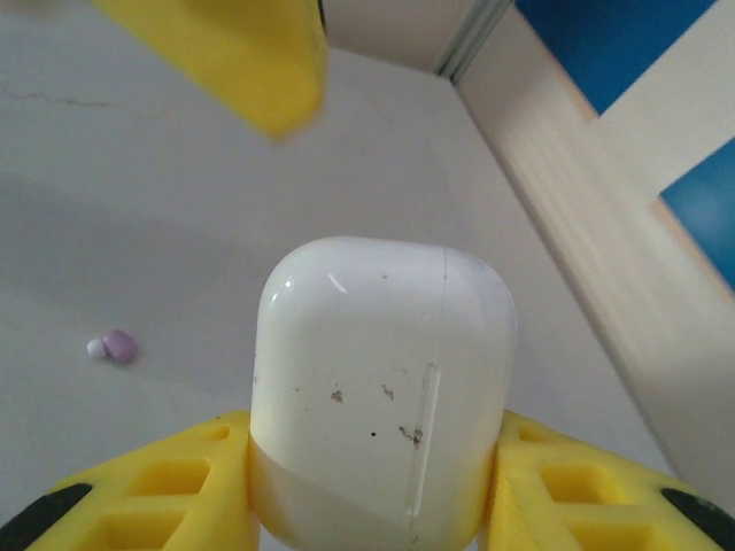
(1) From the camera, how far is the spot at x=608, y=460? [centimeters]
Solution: approximately 6.9 centimeters
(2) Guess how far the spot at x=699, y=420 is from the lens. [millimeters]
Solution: approximately 453 millimeters
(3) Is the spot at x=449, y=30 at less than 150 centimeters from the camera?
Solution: yes
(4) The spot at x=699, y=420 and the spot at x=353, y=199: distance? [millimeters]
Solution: approximately 418 millimeters
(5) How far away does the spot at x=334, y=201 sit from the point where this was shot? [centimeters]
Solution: approximately 44.9 centimeters
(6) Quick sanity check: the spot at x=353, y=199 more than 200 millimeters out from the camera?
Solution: yes
